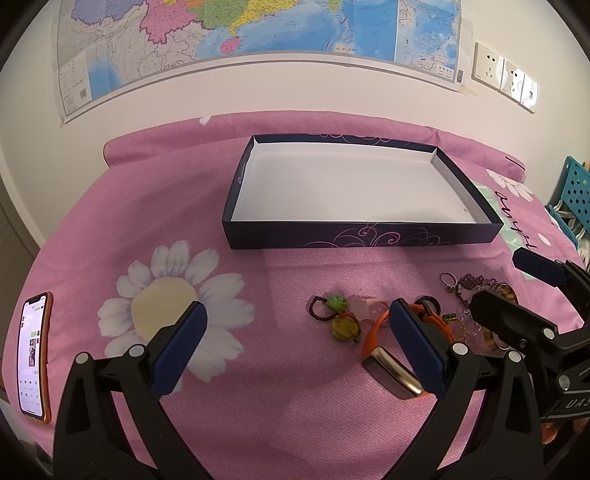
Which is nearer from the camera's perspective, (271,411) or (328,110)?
(271,411)

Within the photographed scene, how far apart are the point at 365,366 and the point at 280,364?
0.173ft

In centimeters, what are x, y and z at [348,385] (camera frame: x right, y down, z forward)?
(3.2, 9.1, 11.7)

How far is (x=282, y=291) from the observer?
0.165 metres

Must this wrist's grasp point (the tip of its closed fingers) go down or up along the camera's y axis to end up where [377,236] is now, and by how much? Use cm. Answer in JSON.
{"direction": "up", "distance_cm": 3.6}

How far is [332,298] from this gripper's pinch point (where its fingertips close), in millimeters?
34

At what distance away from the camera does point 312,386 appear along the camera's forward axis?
117mm

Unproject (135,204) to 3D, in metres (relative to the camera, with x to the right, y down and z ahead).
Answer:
(-0.209, -0.045, 0.236)

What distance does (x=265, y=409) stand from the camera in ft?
0.346

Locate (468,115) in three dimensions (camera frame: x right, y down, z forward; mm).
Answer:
(358, -257, 318)

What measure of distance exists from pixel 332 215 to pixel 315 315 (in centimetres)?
10.7

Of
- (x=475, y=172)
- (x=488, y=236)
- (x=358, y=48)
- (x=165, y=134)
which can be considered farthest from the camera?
(x=165, y=134)

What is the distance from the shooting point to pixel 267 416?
103 mm

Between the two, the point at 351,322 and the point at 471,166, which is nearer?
the point at 351,322

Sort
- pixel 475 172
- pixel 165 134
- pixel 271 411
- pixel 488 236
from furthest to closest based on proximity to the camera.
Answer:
pixel 165 134
pixel 475 172
pixel 488 236
pixel 271 411

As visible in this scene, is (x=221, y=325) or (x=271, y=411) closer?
(x=271, y=411)

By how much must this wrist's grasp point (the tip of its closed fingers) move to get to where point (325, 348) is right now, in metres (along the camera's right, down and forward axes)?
(0.019, 0.037, 0.005)

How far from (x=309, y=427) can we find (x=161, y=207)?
0.258m

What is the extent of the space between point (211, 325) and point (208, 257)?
0.203ft

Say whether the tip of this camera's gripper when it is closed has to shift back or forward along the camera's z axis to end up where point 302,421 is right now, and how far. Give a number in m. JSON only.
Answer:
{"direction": "back", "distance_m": 0.030}

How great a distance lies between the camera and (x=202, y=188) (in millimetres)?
253

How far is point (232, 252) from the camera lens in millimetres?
189

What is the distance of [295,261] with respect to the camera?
0.604ft

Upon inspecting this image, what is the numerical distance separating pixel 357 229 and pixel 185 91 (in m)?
0.390

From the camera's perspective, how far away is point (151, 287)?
159 millimetres

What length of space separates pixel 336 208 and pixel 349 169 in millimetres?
84

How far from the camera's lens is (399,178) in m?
0.276
